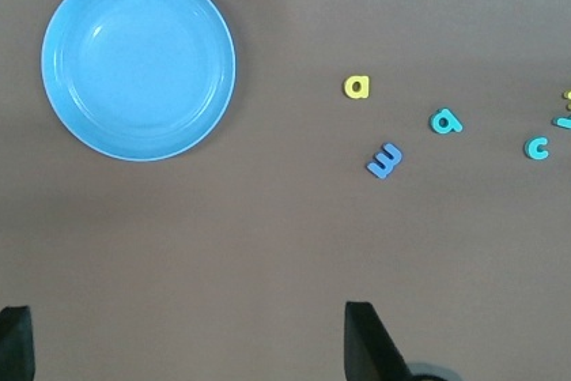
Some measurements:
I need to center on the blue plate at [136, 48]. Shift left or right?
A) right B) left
B

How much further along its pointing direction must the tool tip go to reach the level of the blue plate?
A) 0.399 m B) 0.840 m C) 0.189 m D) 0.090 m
A

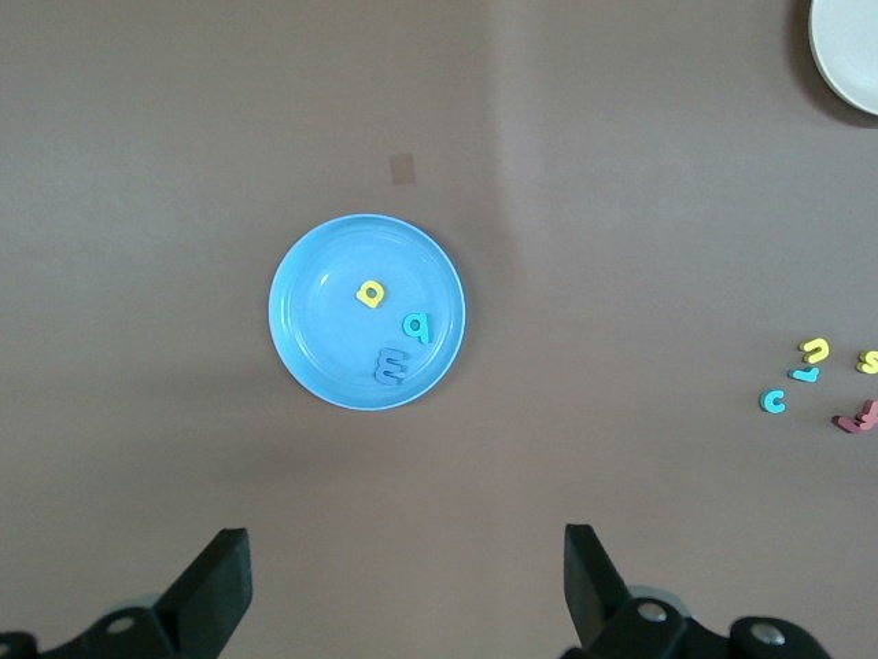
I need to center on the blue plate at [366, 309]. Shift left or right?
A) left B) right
A

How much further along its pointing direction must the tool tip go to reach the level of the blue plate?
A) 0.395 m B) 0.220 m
A

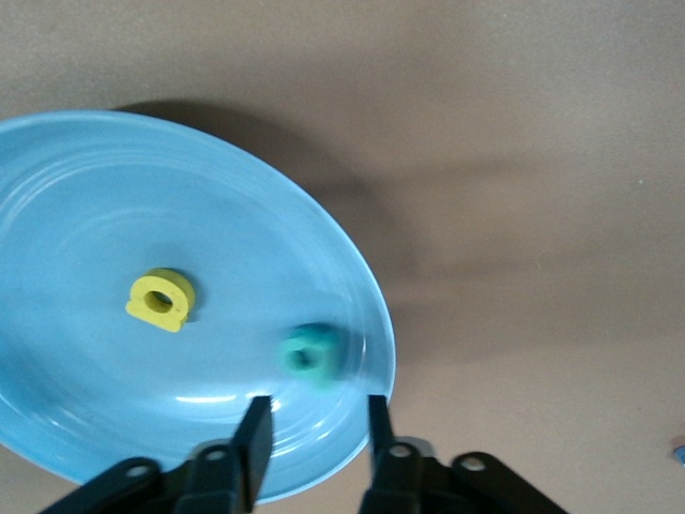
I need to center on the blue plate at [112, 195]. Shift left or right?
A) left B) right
A

